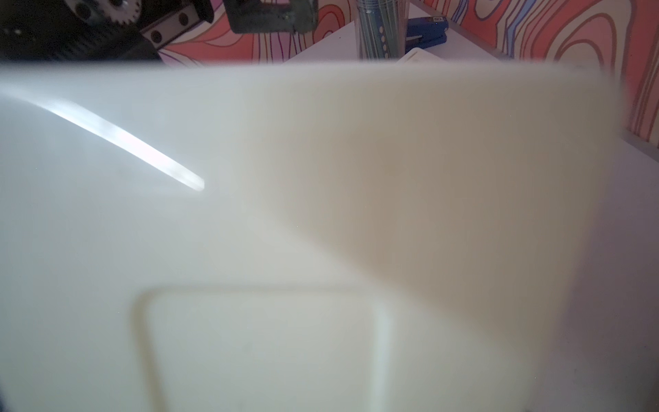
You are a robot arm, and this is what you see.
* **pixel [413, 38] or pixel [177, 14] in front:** pixel [177, 14]
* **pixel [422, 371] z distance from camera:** 6 centimetres
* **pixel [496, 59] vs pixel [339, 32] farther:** pixel [339, 32]
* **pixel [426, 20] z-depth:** 45 centimetres
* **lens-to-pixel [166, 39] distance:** 13 centimetres
